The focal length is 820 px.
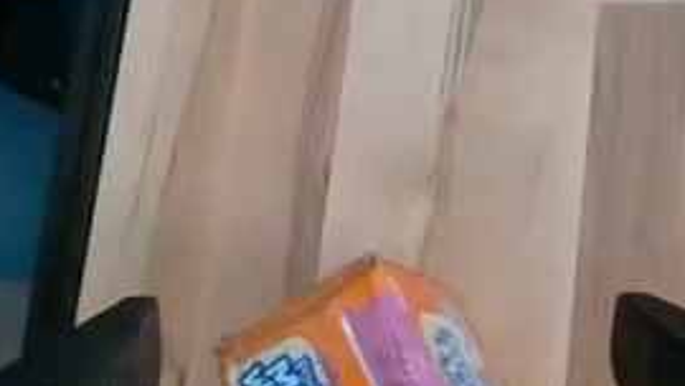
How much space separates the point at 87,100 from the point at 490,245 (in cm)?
17.6

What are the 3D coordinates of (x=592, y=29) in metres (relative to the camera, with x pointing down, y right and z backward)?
(-0.057, 0.087, -0.289)

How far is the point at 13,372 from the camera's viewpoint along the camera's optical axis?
8.1cm

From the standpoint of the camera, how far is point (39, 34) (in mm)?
725

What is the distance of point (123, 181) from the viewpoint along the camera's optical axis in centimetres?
32.9

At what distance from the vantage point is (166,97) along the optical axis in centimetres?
33.0

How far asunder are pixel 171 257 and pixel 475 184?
0.120 m

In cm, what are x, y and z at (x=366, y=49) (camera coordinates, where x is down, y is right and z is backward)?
(-5.4, 0.9, -31.0)

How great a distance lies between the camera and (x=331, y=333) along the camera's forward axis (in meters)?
0.168

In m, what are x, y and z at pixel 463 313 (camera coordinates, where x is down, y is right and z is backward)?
(0.041, 0.041, -0.281)

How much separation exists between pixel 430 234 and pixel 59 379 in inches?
8.73

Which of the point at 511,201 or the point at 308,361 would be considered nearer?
the point at 308,361

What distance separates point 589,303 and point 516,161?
0.177 ft

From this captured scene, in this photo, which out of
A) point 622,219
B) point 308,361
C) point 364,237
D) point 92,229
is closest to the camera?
point 308,361

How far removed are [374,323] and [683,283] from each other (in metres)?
0.143

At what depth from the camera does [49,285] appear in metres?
0.329

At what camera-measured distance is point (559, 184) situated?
0.283 meters

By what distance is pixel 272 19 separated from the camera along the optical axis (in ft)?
1.060

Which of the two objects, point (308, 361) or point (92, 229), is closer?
point (308, 361)

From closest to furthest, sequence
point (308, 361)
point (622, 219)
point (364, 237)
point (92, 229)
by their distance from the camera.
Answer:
point (308, 361), point (622, 219), point (364, 237), point (92, 229)

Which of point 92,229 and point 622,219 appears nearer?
point 622,219

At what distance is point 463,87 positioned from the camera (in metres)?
0.298

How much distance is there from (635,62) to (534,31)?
0.036 meters
